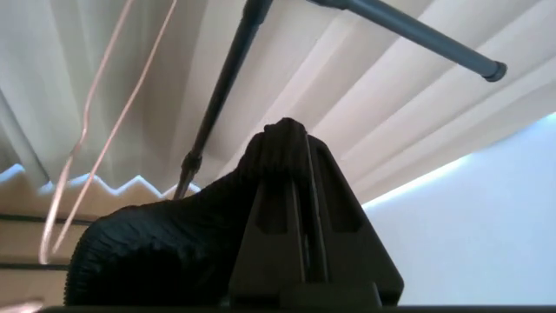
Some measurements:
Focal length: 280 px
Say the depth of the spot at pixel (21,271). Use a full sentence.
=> The range from the camera to the spot at pixel (21,271) is 37.1 in.
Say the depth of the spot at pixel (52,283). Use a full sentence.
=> The range from the camera to the spot at pixel (52,283) is 37.9 in.
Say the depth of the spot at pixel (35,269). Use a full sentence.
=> The range from the camera to the spot at pixel (35,269) is 37.8 in.
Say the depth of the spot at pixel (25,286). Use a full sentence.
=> The range from the camera to the spot at pixel (25,286) is 36.6 in.
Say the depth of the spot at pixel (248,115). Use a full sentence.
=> The range from the camera to the spot at pixel (248,115) is 32.1 in.
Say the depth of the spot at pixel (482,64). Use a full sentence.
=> The range from the camera to the spot at pixel (482,64) is 11.6 in.
